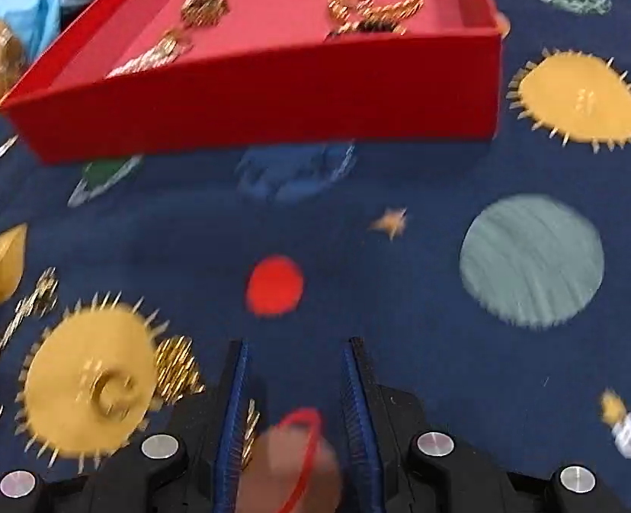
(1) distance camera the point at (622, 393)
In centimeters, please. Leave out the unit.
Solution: 11.6
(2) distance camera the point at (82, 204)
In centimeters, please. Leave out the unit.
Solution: 21.3
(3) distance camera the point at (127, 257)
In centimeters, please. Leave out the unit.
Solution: 18.6
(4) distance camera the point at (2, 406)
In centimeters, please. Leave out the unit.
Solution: 15.5
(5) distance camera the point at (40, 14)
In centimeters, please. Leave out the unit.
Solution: 37.3
